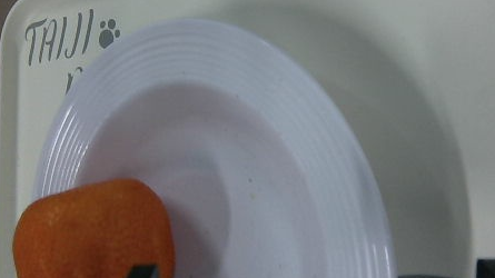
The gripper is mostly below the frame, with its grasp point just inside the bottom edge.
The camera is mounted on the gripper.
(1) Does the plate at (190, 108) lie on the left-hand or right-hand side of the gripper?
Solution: left
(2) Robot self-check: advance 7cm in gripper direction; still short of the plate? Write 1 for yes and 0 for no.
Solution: 1
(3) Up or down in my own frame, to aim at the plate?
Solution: up
